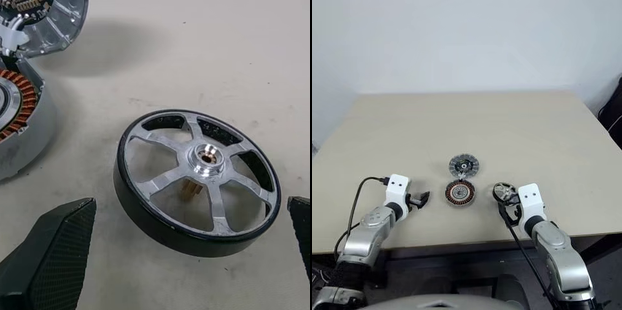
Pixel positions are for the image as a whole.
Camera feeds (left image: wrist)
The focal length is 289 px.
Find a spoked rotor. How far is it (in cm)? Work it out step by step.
Pixel: (197, 177)
Edges: (117, 153), (275, 216)
Size in pixels = √((275 − 117)² + (216 − 153)²) = 170 px
Actual size ≈ 7.4 cm
Depth = focal length × actual size ÷ size in pixels = 289 × 7.4 ÷ 170 = 12.6 cm
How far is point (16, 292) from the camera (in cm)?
5.6
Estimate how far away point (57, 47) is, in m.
0.17
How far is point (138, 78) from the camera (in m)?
0.20
